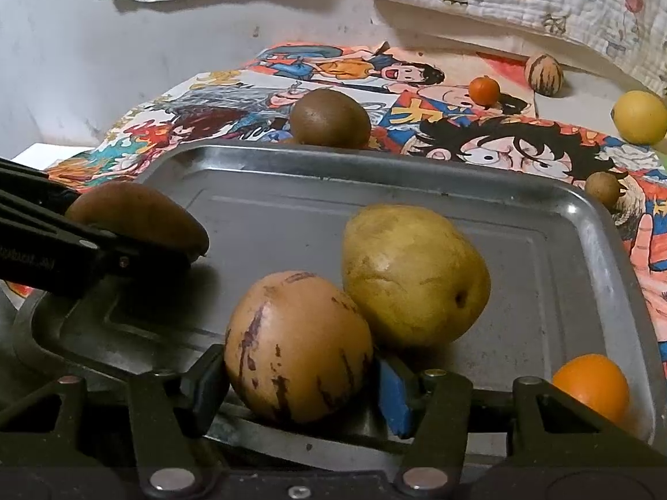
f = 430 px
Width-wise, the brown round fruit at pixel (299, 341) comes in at 4.9 centimetres.
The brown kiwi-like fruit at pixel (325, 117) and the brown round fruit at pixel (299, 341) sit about 21.6 centimetres from each other.
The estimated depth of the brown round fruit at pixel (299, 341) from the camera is 12.9 centimetres.
